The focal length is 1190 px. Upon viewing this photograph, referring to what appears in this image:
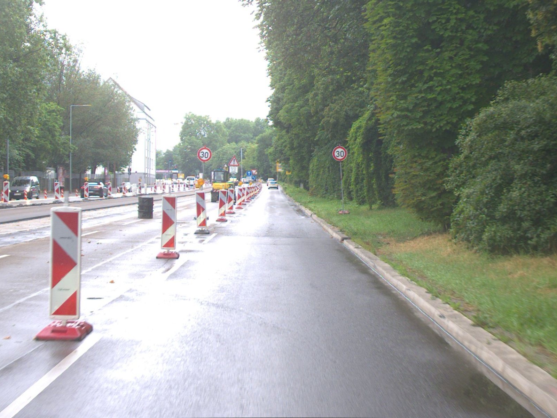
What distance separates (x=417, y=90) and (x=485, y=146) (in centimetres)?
488

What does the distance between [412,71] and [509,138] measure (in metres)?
5.48

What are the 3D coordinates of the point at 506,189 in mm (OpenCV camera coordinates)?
(3893, -326, 20386)

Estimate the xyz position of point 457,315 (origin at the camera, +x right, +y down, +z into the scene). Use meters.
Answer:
(1.88, 1.11, 12.56)

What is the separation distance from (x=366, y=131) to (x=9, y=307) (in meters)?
51.6

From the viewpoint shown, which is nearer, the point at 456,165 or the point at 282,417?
the point at 282,417

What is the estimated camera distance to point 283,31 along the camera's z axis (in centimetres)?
4654

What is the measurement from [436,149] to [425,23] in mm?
2730

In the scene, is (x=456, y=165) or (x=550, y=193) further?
(x=456, y=165)

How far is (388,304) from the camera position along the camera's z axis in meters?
14.6

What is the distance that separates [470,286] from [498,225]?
5.45m

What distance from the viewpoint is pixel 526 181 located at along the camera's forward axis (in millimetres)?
20215

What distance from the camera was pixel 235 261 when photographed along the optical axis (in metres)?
22.1

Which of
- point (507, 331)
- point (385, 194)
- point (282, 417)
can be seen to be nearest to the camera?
point (282, 417)

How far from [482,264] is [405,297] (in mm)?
3320

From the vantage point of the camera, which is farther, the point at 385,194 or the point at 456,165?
the point at 385,194

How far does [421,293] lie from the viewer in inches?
612

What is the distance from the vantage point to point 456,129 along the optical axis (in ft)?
85.4

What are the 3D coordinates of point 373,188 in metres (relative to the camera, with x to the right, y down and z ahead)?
(5.06, -1.10, 63.82)

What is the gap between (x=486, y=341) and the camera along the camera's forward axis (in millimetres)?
10648

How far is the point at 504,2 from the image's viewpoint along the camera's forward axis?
25.1 m

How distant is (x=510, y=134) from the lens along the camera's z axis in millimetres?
21242

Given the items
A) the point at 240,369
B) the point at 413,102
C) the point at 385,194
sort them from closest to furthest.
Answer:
the point at 240,369 → the point at 413,102 → the point at 385,194
